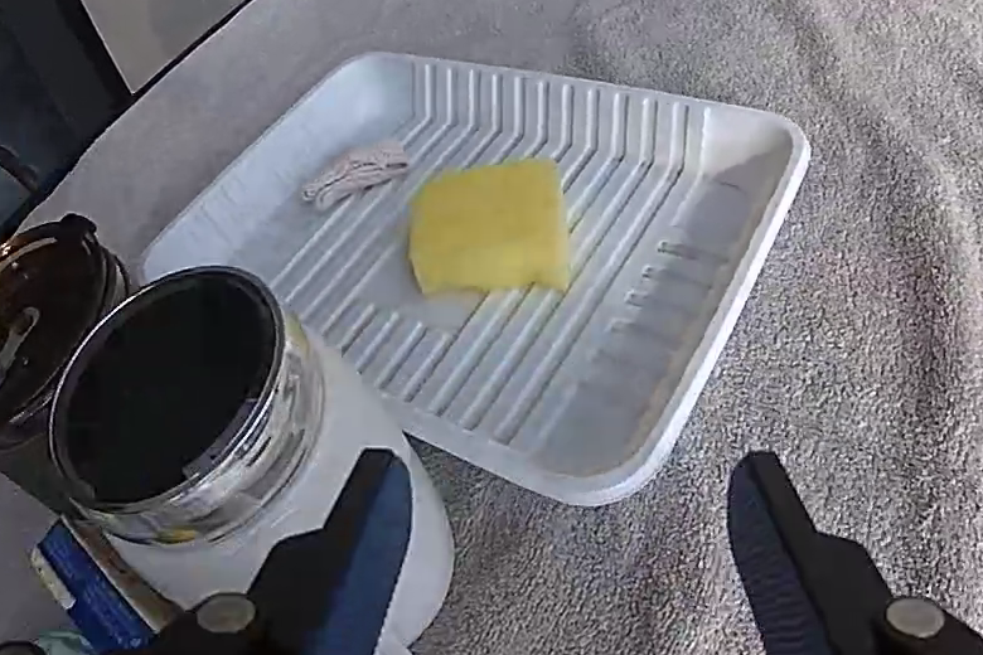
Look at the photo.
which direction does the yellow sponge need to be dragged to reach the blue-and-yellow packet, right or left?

left

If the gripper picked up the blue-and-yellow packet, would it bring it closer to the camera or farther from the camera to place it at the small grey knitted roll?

farther

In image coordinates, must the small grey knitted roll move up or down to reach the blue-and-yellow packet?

down

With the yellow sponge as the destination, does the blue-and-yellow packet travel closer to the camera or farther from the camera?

farther

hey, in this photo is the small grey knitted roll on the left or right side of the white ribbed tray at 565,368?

left

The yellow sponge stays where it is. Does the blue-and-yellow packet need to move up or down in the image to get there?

up

